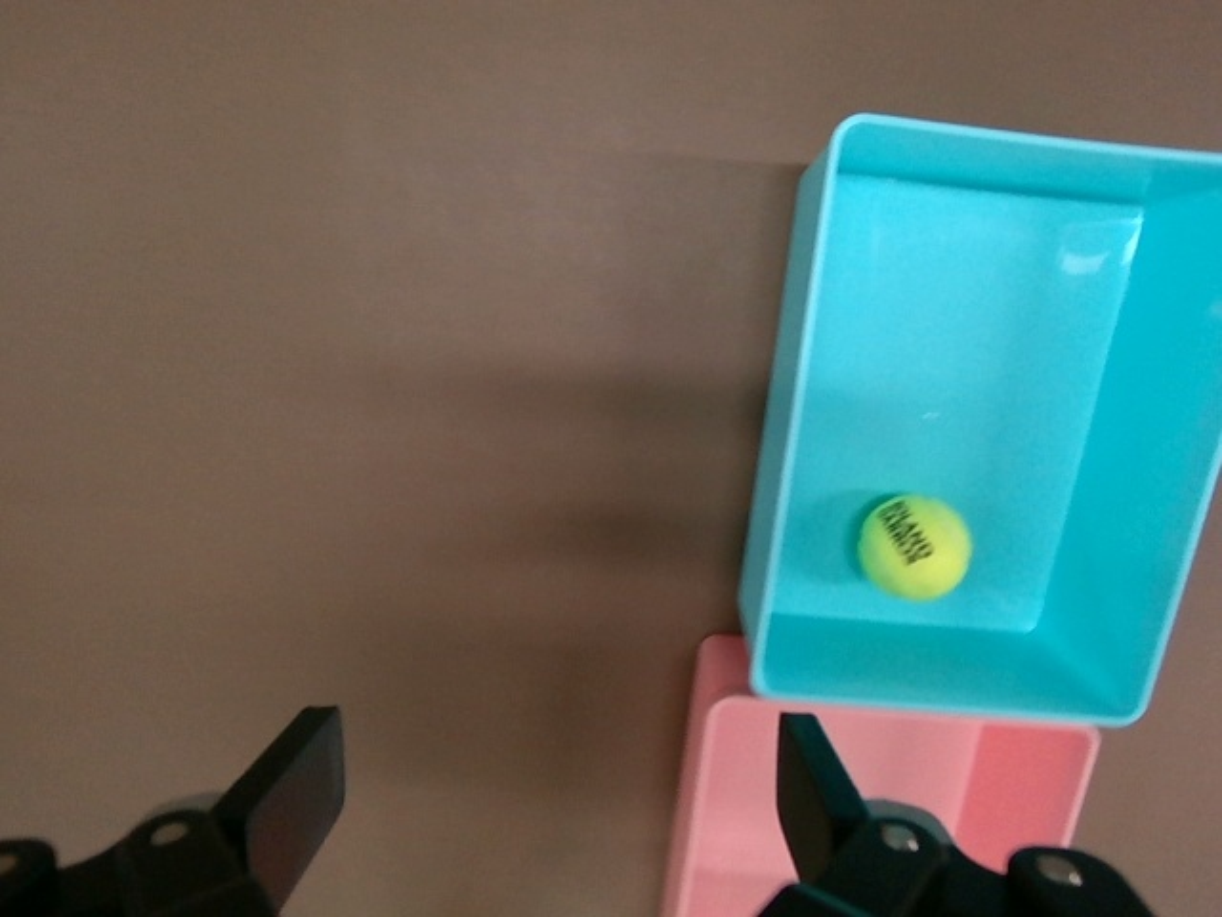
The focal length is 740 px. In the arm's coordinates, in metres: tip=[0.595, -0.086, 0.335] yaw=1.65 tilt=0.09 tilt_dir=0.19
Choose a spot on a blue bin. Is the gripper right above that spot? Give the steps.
Blue bin: pixel (999, 344)
Going straight down, the gripper lands at: (589, 447)
Gap right in the picture ~ 0.272 m
Gap up in the picture ~ 0.064 m
Picture right, in the arm's axes = (cos(yaw), sin(yaw)) = (cos(1.65), sin(1.65)) = (-0.079, 0.997)
Picture up, in the arm's axes = (-sin(yaw), cos(yaw)) = (-0.997, -0.079)
Move = gap right * picture right + gap up * picture up = 0.272 * (-0.079, 0.997) + 0.064 * (-0.997, -0.079) = (-0.085, 0.266) m
Goal = tip + move = (0.595, -0.086) + (-0.085, 0.266) = (0.510, 0.180) m
Length of the move = sqrt((-0.085)**2 + 0.266**2) = 0.279 m
Lined up (within 0.02 m)? 0.279 >= 0.02, so no
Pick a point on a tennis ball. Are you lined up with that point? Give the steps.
Tennis ball: pixel (913, 549)
Going straight down, the gripper lands at: (589, 447)
Gap right in the picture ~ 0.198 m
Gap up in the picture ~ -0.056 m
Picture right, in the arm's axes = (cos(yaw), sin(yaw)) = (cos(1.65), sin(1.65)) = (-0.079, 0.997)
Picture up, in the arm's axes = (-sin(yaw), cos(yaw)) = (-0.997, -0.079)
Move = gap right * picture right + gap up * picture up = 0.198 * (-0.079, 0.997) + (-0.056) * (-0.997, -0.079) = (0.040, 0.202) m
Goal = tip + move = (0.595, -0.086) + (0.040, 0.202) = (0.635, 0.116) m
Length of the move = sqrt(0.040**2 + 0.202**2) = 0.206 m
Lined up (within 0.02 m)? 0.206 >= 0.02, so no
